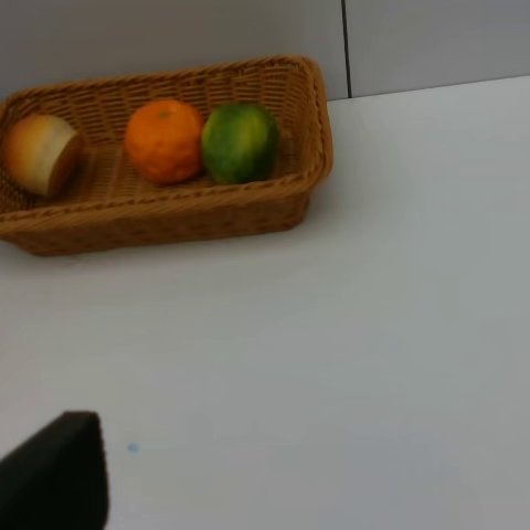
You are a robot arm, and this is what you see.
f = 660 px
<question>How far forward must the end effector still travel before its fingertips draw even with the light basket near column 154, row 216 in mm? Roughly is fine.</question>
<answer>395 millimeters</answer>
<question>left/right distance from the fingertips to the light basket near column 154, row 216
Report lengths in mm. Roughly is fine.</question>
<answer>left by 130 millimeters</answer>
